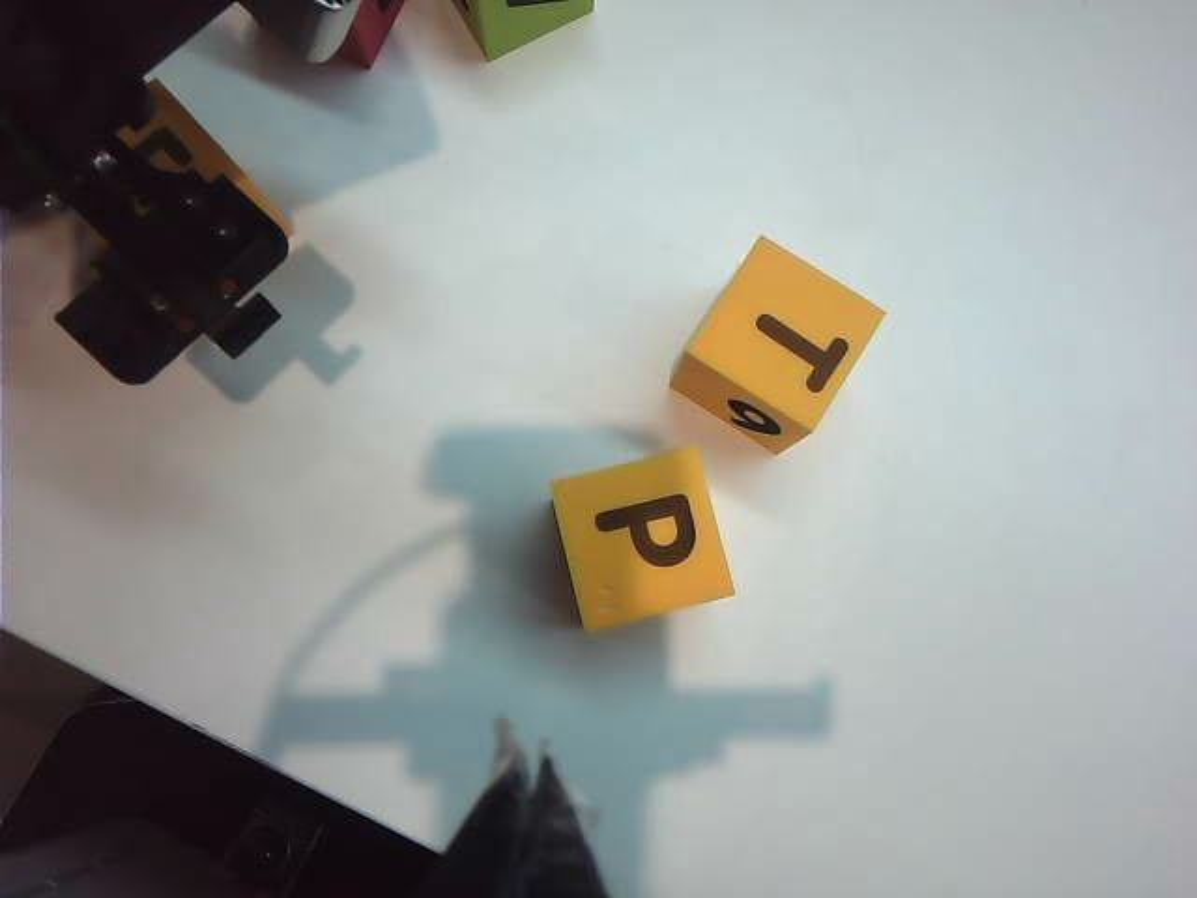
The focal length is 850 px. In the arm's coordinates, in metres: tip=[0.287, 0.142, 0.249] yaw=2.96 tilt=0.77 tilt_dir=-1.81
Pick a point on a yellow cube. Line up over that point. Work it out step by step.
Yellow cube: at (638, 524)
Spot straight below the gripper: (559, 678)
Gap right in the image ≈ 0.025 m
Gap up in the image ≈ 0.051 m
Image right, in the arm's axes = (cos(yaw), sin(yaw)) = (cos(2.96), sin(2.96)) = (-0.984, 0.181)
Image up, in the arm's axes = (-sin(yaw), cos(yaw)) = (-0.181, -0.984)
Move = gap right · image right + gap up · image up = 0.025 · (-0.984, 0.181) + 0.051 · (-0.181, -0.984) = (-0.034, -0.046) m
Goal = tip + move = (0.287, 0.142) + (-0.034, -0.046) = (0.253, 0.096) m
Length of the move = √((-0.034)² + (-0.046)²) = 0.057 m
Lined up already (within 0.02 m)? 0.057 ≥ 0.02, so no
